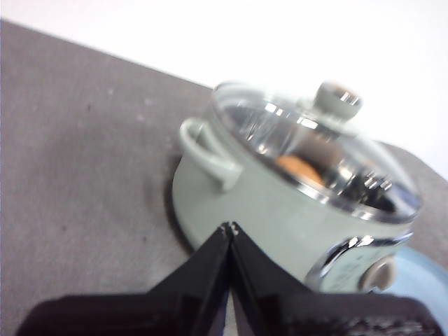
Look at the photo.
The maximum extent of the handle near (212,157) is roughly 7.1cm.
